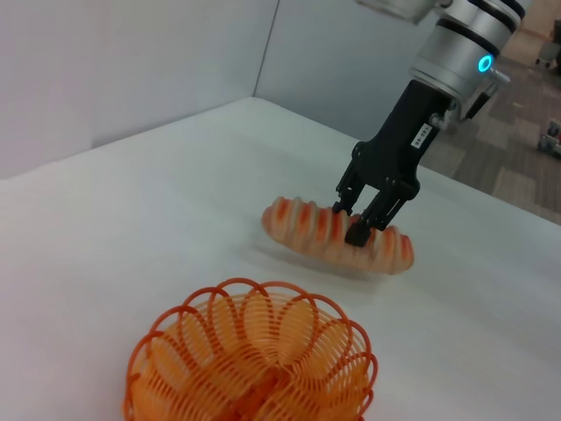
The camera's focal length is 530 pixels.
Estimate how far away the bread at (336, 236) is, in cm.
46.9
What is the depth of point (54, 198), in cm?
48.2
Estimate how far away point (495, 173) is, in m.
2.627
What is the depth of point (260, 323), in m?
0.370
